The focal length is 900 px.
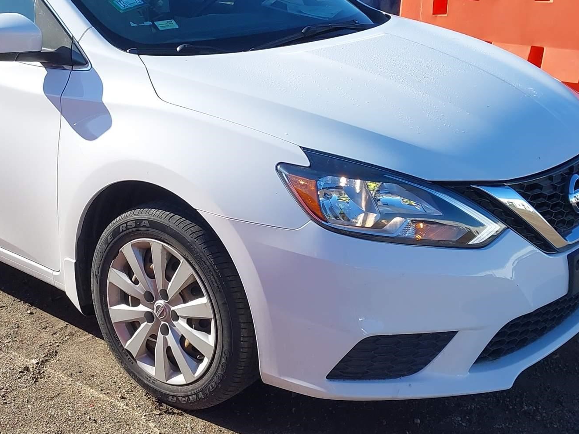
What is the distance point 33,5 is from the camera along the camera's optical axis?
3.36 meters

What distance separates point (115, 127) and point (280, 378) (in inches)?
40.2

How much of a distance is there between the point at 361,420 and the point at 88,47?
1.66m

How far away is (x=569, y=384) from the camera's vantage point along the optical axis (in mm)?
3500

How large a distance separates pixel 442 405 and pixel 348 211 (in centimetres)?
101

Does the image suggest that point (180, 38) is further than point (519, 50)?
No

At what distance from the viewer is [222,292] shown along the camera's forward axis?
2.87 metres

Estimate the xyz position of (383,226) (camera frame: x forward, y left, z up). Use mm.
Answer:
(2703, -278, -29)

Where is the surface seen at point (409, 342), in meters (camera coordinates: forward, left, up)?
(2.80, -0.36, -0.39)

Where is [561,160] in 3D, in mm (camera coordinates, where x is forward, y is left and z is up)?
(3072, -901, 191)

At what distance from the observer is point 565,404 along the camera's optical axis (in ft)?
11.0

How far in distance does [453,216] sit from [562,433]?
97 cm

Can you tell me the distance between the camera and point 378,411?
10.8 feet

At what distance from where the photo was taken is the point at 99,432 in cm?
308

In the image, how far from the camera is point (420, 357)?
2838mm

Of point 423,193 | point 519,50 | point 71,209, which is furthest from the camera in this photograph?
point 519,50

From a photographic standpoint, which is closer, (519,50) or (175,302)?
(175,302)

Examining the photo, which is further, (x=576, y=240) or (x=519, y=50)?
(x=519, y=50)

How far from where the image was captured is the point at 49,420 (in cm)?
314

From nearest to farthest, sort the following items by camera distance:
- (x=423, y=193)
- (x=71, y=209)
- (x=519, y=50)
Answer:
(x=423, y=193), (x=71, y=209), (x=519, y=50)

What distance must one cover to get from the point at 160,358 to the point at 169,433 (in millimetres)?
259

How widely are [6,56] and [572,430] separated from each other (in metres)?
2.43

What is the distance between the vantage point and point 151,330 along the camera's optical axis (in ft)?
10.3
